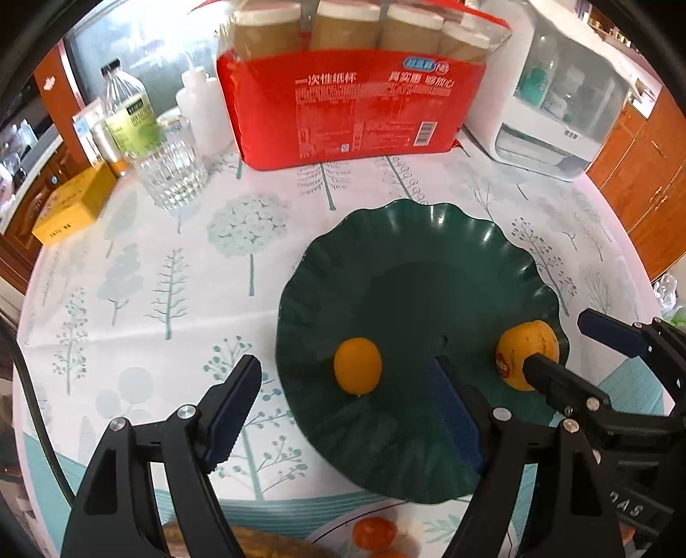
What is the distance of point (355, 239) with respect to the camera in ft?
0.698

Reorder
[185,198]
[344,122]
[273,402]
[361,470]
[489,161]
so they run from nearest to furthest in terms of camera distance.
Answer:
[361,470] < [273,402] < [344,122] < [185,198] < [489,161]

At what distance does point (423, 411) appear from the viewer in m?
0.167

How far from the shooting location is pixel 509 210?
26.8 centimetres

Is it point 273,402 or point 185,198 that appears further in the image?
point 185,198

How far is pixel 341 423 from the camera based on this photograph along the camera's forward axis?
0.154 meters

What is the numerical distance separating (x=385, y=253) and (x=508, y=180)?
9.86 inches

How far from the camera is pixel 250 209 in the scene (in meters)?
0.251

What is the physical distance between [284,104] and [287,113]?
1.2 centimetres

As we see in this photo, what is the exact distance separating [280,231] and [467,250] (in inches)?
6.86

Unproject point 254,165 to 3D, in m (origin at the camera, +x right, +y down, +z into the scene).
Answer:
(-0.100, -0.145, 0.270)

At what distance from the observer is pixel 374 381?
0.158m

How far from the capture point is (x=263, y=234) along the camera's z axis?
237 mm

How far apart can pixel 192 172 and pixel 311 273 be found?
20.0 cm

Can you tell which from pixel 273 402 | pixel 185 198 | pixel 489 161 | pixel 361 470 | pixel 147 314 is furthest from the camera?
pixel 489 161

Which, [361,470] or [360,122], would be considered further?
[360,122]

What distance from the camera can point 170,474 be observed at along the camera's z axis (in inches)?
1.76

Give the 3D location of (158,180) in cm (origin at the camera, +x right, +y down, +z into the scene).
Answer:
(-20.1, -12.1, 22.0)

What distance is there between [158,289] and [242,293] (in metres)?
0.091

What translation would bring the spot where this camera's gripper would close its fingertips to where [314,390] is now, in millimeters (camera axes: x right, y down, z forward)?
(-17, 29, 28)

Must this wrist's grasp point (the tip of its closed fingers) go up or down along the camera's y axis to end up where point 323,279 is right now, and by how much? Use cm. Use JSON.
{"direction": "up", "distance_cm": 4.3}

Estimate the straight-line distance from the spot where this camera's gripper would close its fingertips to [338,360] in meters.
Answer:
0.032

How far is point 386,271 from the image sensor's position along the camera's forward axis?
0.212 m

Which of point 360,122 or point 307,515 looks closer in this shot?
point 307,515

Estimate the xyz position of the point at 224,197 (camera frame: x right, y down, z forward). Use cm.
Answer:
(-13.0, -10.4, 26.0)

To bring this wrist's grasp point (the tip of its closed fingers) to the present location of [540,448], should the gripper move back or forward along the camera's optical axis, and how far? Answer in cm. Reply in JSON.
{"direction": "back", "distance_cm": 7.7}

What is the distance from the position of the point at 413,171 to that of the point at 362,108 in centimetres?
10.1
